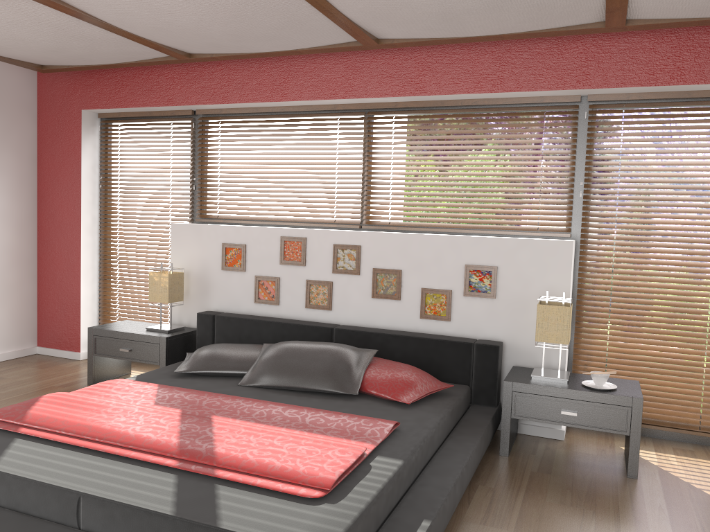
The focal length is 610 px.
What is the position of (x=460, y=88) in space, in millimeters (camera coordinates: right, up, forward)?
(674, 1134, 3921)

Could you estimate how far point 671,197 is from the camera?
3.68 meters

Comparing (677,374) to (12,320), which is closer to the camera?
(677,374)

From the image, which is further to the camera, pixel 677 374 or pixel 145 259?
pixel 145 259

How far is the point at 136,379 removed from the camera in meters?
3.55

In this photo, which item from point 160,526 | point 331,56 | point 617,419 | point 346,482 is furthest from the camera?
point 331,56

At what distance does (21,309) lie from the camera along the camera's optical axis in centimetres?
524

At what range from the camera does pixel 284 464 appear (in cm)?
228

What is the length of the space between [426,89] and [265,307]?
1.88 m

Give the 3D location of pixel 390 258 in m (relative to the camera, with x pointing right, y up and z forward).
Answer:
(0.23, 0.05, 4.06)

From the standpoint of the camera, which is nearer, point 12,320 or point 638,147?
point 638,147

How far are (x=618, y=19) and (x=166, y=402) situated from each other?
302cm

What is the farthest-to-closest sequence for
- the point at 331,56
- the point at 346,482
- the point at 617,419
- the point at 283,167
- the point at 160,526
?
the point at 283,167 → the point at 331,56 → the point at 617,419 → the point at 346,482 → the point at 160,526

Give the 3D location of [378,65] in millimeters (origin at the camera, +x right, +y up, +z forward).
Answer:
(155, 1343, 4115)

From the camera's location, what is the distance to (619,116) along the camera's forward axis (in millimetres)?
3755

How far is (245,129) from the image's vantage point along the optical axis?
15.5 feet

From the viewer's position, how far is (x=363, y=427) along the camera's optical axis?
2763 millimetres

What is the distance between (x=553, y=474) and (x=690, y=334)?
128 cm

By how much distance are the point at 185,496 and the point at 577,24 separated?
9.98ft

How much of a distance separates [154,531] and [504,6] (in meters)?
2.69

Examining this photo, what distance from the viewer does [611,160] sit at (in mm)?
3838

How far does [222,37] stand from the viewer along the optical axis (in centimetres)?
362

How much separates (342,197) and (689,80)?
228cm
